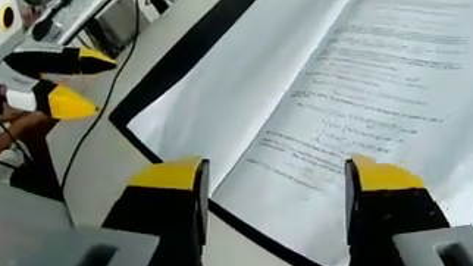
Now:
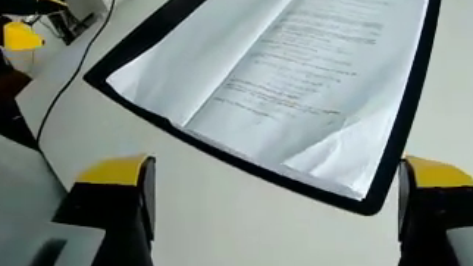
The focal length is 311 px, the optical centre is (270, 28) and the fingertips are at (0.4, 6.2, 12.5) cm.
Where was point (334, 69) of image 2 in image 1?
[405, 113]
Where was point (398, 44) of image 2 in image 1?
out of view
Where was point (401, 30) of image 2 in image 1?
out of view
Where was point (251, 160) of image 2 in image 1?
[299, 253]
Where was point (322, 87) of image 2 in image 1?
[391, 142]
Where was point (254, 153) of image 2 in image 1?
[302, 245]
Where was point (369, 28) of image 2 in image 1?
[448, 46]
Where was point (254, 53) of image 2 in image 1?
[297, 92]
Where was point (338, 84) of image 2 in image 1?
[414, 136]
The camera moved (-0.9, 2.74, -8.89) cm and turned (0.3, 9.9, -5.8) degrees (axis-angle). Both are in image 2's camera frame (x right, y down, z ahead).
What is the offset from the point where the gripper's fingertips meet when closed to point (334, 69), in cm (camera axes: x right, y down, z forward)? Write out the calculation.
In image 1: (405, 113)
Lens distortion: too large to triangulate
Depth by eye ≈ 30.2 cm
Right of the camera = (x - centre x) · depth / focal length = (334 - 270) · 30.2 / 311 = 6.2 cm
Down from the camera = (y - centre y) · depth / focal length = (69 - 28) · 30.2 / 311 = 4.0 cm
Offset = (right, down, depth) - fingertips = (6.2, 4.0, 30.2) - (0.4, 6.2, 12.5) = (5.8, -2.2, 17.7) cm
If I closed now, would that point be between the fingertips? no
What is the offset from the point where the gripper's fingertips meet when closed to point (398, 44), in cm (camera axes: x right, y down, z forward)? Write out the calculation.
In image 1: out of view, so can't triangulate
Depth by eye ≈ 30.5 cm
Right of the camera ≈ 13.4 cm
Down from the camera ≈ 1.7 cm
Offset = (right, down, depth) - fingertips = (13.4, 1.7, 30.5) - (0.4, 6.2, 12.5) = (13.0, -4.5, 18.0) cm
If I closed now, would that point be between the fingertips? no
